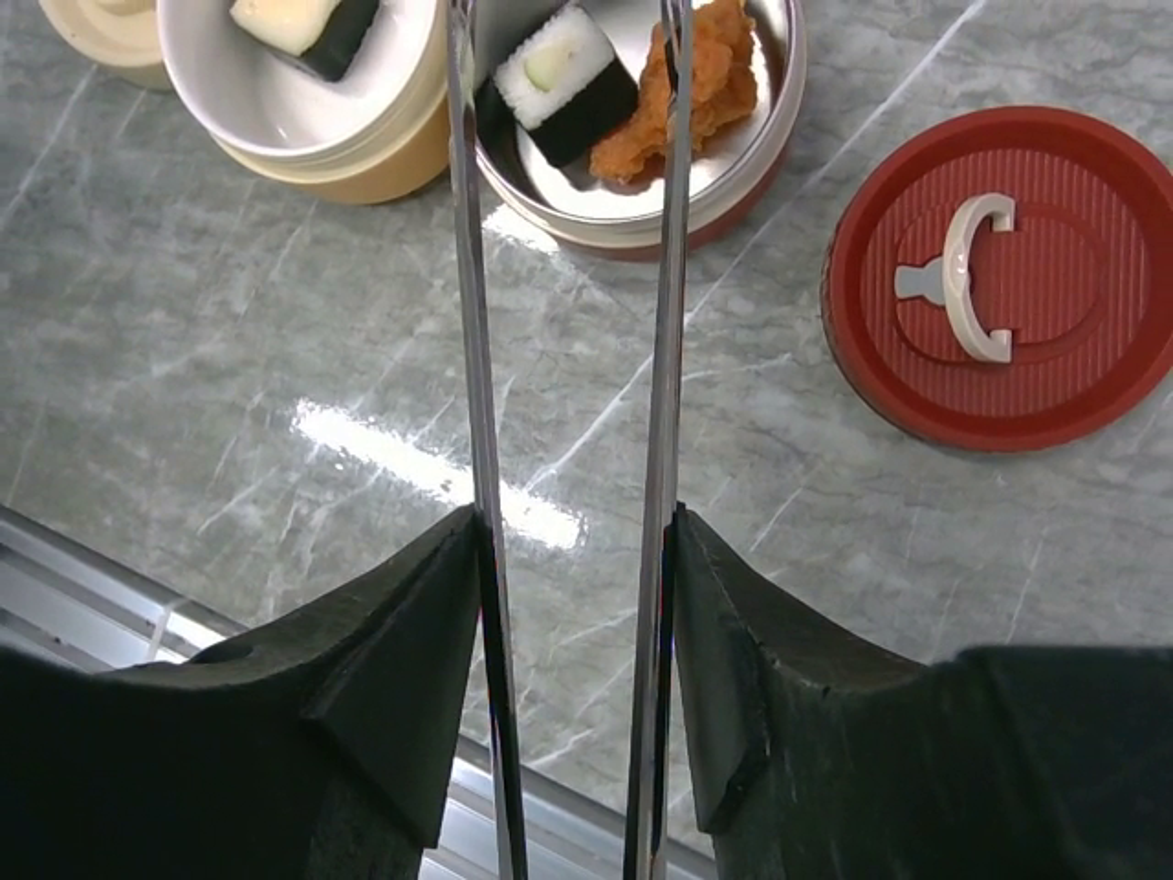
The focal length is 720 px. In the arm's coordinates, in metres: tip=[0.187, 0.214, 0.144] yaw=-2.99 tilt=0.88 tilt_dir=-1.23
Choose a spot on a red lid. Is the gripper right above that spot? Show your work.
Red lid: at (1069, 270)
Going straight down, the gripper lands at: (669, 478)
Error right in the picture ≈ 0.135 m
Error up in the picture ≈ 0.071 m
Picture right, in the arm's axes = (cos(yaw), sin(yaw)) = (cos(-2.99), sin(-2.99)) = (-0.989, -0.151)
Picture up, in the arm's axes = (-sin(yaw), cos(yaw)) = (0.151, -0.989)
Move = error right × picture right + error up × picture up = 0.135 × (-0.989, -0.151) + 0.071 × (0.151, -0.989) = (-0.123, -0.091) m
New position = tip + move = (0.187, 0.214) + (-0.123, -0.091) = (0.064, 0.123) m
Distance to move = √((-0.123)² + (-0.091)²) = 0.153 m
Lined up (within 0.02 m)? 0.153 ≥ 0.02, so no
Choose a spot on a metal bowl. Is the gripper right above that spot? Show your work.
Metal bowl: at (609, 219)
Going straight down, the gripper lands at: (669, 478)
Error right in the picture ≈ -0.011 m
Error up in the picture ≈ 0.087 m
Picture right, in the arm's axes = (cos(yaw), sin(yaw)) = (cos(-2.99), sin(-2.99)) = (-0.989, -0.151)
Picture up, in the arm's axes = (-sin(yaw), cos(yaw)) = (0.151, -0.989)
Move = error right × picture right + error up × picture up = -0.011 × (-0.989, -0.151) + 0.087 × (0.151, -0.989) = (0.024, -0.084) m
New position = tip + move = (0.187, 0.214) + (0.024, -0.084) = (0.211, 0.130) m
Distance to move = √(0.024² + (-0.084)²) = 0.087 m
Lined up (within 0.02 m)? 0.087 ≥ 0.02, so no
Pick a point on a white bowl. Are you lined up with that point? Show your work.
White bowl: at (266, 109)
Going straight down, the gripper lands at: (669, 478)
Error right in the picture ≈ -0.157 m
Error up in the picture ≈ 0.148 m
Picture right, in the arm's axes = (cos(yaw), sin(yaw)) = (cos(-2.99), sin(-2.99)) = (-0.989, -0.151)
Picture up, in the arm's axes = (-sin(yaw), cos(yaw)) = (0.151, -0.989)
Move = error right × picture right + error up × picture up = -0.157 × (-0.989, -0.151) + 0.148 × (0.151, -0.989) = (0.178, -0.123) m
New position = tip + move = (0.187, 0.214) + (0.178, -0.123) = (0.365, 0.091) m
Distance to move = √(0.178² + (-0.123)²) = 0.216 m
Lined up (within 0.02 m)? 0.216 ≥ 0.02, so no
